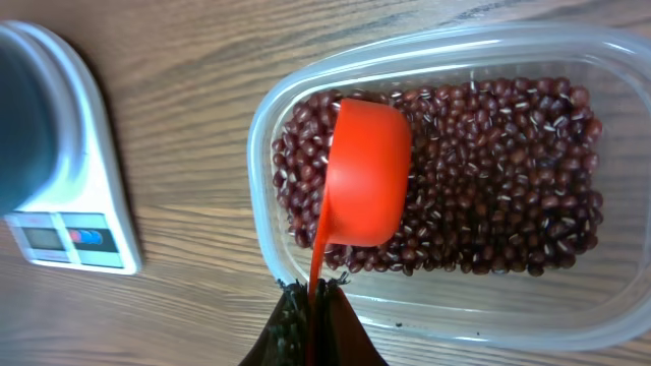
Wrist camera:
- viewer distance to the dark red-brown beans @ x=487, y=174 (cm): 14.7
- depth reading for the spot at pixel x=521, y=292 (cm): 19.0
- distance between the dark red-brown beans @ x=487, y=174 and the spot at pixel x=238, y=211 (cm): 17.5
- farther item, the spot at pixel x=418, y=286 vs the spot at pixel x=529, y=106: spot at pixel x=418, y=286
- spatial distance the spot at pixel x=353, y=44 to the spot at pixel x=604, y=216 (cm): 16.3
